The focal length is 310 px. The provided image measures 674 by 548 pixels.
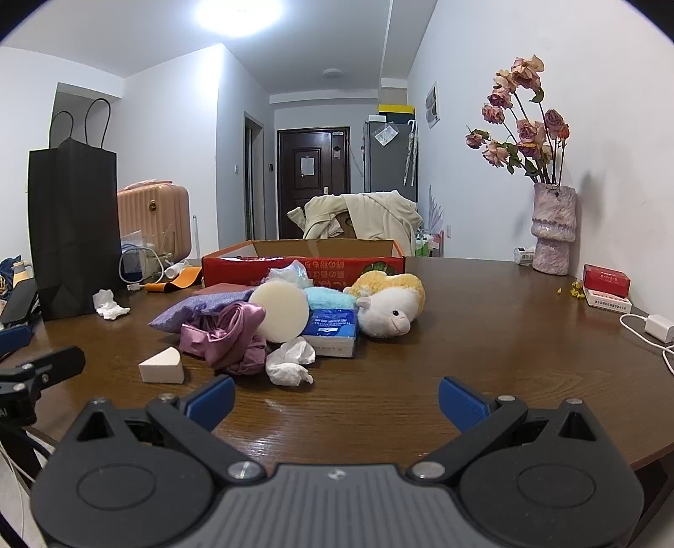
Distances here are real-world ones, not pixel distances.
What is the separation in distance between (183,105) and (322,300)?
10.518ft

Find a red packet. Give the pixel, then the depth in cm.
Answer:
[607, 280], 43.5 cm

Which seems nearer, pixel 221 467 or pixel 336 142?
pixel 221 467

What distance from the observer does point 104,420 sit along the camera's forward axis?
0.07 metres

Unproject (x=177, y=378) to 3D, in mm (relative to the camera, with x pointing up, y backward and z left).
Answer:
(-67, -252, 147)

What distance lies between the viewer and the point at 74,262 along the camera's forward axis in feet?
1.29

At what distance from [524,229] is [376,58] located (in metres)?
3.15

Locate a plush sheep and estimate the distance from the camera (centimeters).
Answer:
(389, 310), 33.6 centimeters

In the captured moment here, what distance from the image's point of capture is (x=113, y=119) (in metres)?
2.39

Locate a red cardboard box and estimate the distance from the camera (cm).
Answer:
[307,260], 45.4 cm

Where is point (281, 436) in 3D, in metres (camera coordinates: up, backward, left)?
(-0.090, -0.199, 0.040)

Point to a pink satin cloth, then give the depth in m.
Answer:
(230, 337), 0.241 m

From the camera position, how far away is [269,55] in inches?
103.91

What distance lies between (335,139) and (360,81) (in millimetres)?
1086

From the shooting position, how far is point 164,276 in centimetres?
65.4

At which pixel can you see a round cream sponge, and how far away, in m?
[281, 311], 0.285 m

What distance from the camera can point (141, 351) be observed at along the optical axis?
310 millimetres

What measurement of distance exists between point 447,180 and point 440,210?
0.29 m

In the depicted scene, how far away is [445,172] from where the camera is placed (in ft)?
6.42

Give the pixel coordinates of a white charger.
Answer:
[657,328]

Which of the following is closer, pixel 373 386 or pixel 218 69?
pixel 373 386

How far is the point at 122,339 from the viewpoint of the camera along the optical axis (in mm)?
337
